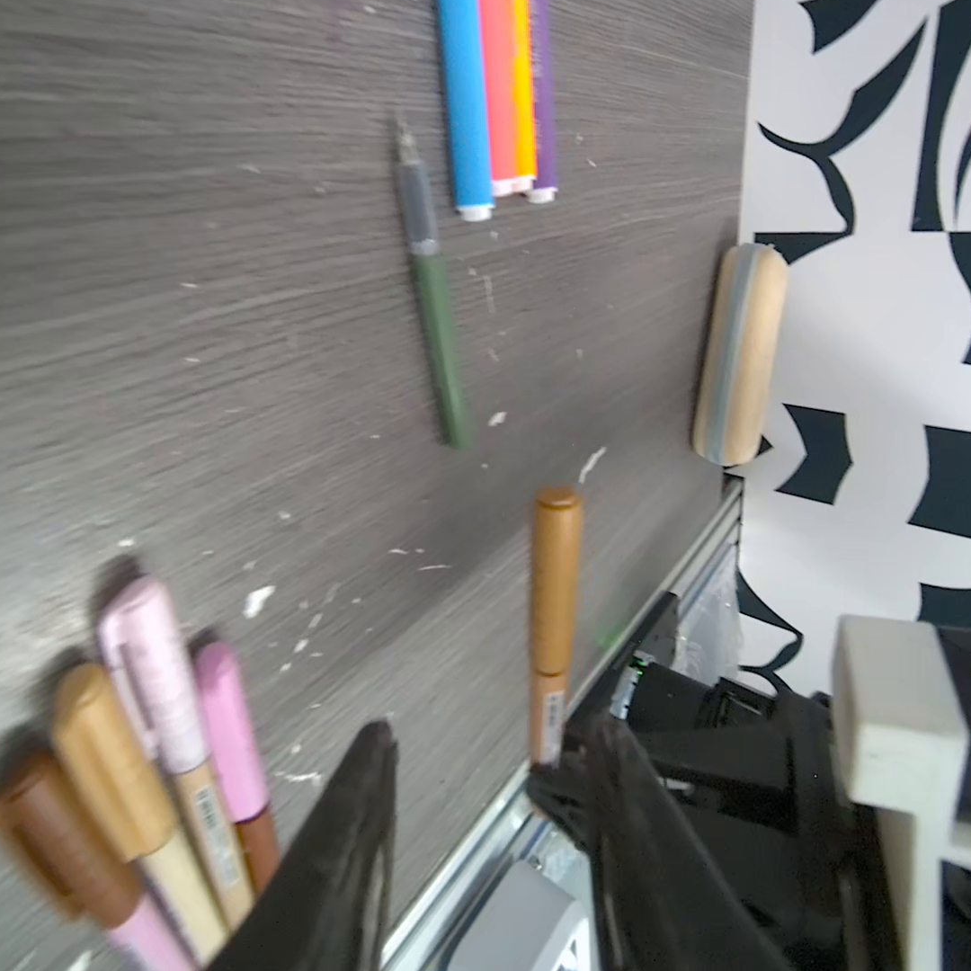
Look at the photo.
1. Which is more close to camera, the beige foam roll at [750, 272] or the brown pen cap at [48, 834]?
the brown pen cap
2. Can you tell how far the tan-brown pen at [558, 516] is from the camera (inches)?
5.9 in
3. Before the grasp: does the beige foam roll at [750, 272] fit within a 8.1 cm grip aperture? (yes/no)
yes
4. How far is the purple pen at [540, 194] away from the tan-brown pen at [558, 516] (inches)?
6.9 in
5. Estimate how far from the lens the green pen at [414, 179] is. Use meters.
0.220 m
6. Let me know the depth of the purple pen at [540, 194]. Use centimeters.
27.9 cm
